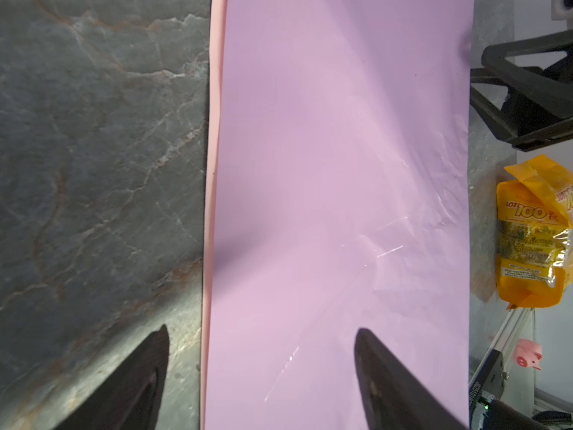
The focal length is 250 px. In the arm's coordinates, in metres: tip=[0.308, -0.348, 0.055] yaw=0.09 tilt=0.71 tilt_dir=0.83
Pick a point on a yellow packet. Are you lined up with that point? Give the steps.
Yellow packet: at (542, 202)
Going straight down, the gripper lands at: (212, 311)
Gap right in the image ≈ 0.421 m
Gap up in the image ≈ 0.049 m
Image right, in the arm's axes = (cos(yaw), sin(yaw)) = (cos(0.09), sin(0.09)) = (0.996, 0.090)
Image up, in the arm's axes = (-sin(yaw), cos(yaw)) = (-0.090, 0.996)
Move = gap right × image right + gap up × image up = 0.421 × (0.996, 0.090) + 0.049 × (-0.090, 0.996) = (0.415, 0.087) m
Goal = tip + move = (0.308, -0.348) + (0.415, 0.087) = (0.723, -0.261) m
Distance to move = √(0.415² + 0.087²) = 0.424 m
Lined up (within 0.02 m)? 0.424 ≥ 0.02, so no
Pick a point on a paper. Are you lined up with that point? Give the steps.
Paper: at (341, 227)
Going straight down, the gripper lands at: (212, 311)
Gap right in the image ≈ 0.088 m
Gap up in the image ≈ 0.035 m
Image right, in the arm's axes = (cos(yaw), sin(yaw)) = (cos(0.09), sin(0.09)) = (0.996, 0.090)
Image up, in the arm's axes = (-sin(yaw), cos(yaw)) = (-0.090, 0.996)
Move = gap right × image right + gap up × image up = 0.088 × (0.996, 0.090) + 0.035 × (-0.090, 0.996) = (0.084, 0.043) m
Goal = tip + move = (0.308, -0.348) + (0.084, 0.043) = (0.392, -0.305) m
Distance to move = √(0.084² + 0.043²) = 0.094 m
Lined up (within 0.02 m)? 0.094 ≥ 0.02, so no
